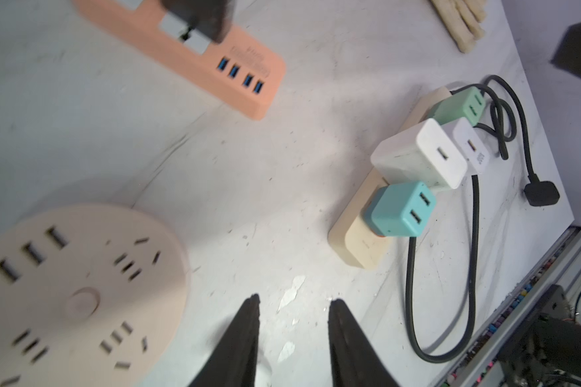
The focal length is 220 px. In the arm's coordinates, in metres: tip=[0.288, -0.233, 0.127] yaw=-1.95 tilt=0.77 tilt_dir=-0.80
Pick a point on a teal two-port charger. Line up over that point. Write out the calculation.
Teal two-port charger: at (397, 209)
Spot straight below the gripper: (250, 275)
Gap right in the picture ≈ 0.101 m
Gap up in the picture ≈ 0.050 m
Picture right, in the arm's axes = (cos(yaw), sin(yaw)) = (cos(-1.95), sin(-1.95)) = (-0.370, -0.929)
Picture up, in the arm's axes = (-sin(yaw), cos(yaw)) = (0.929, -0.370)
Move = gap right · picture right + gap up · picture up = 0.101 · (-0.370, -0.929) + 0.050 · (0.929, -0.370) = (0.009, -0.112) m
Target = tip + move = (0.288, -0.233) + (0.009, -0.112) = (0.297, -0.345) m
Length of the move = √(0.009² + (-0.112)²) = 0.112 m
Lined up before moving (within 0.02 m)? 0.112 ≥ 0.02, so no
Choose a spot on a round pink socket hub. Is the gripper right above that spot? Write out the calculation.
Round pink socket hub: at (70, 281)
Spot straight below the gripper: (250, 275)
Gap right in the picture ≈ -0.108 m
Gap up in the picture ≈ 0.006 m (as if seen from straight overhead; perspective puts the point's pixel below the landing spot)
Picture right, in the arm's axes = (cos(yaw), sin(yaw)) = (cos(-1.95), sin(-1.95)) = (-0.370, -0.929)
Picture up, in the arm's axes = (-sin(yaw), cos(yaw)) = (0.929, -0.370)
Move = gap right · picture right + gap up · picture up = -0.108 · (-0.370, -0.929) + 0.006 · (0.929, -0.370) = (0.046, 0.098) m
Target = tip + move = (0.288, -0.233) + (0.046, 0.098) = (0.334, -0.135) m
Length of the move = √(0.046² + 0.098²) = 0.108 m
Lined up (within 0.02 m)? 0.108 ≥ 0.02, so no
